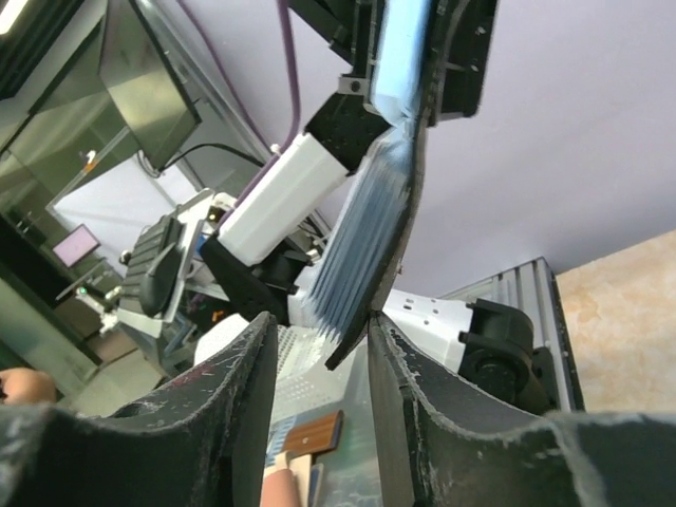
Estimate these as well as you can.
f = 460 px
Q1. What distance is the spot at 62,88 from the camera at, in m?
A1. 3.99 m

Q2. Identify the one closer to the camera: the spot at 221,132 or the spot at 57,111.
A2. the spot at 221,132

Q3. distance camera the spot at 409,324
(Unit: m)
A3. 0.48 m

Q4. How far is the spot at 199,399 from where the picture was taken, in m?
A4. 0.08 m

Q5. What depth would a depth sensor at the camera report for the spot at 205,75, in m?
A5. 0.72 m

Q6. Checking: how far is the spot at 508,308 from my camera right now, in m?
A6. 0.48 m

